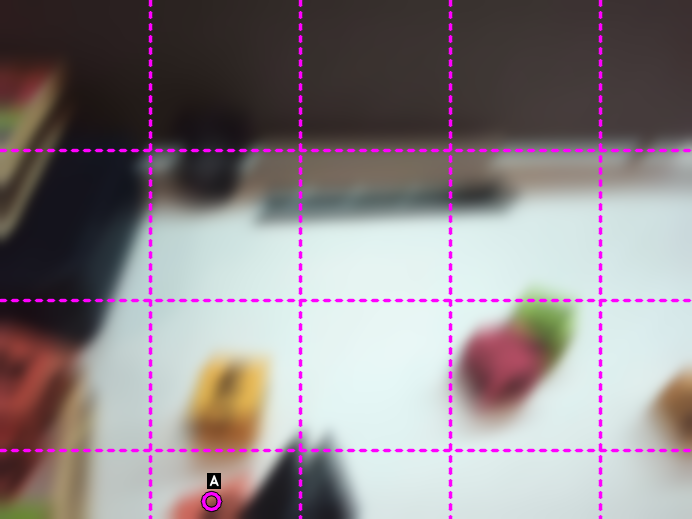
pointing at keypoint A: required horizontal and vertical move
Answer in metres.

0.085 to the left / 0.212 down

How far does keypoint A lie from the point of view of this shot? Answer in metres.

0.320

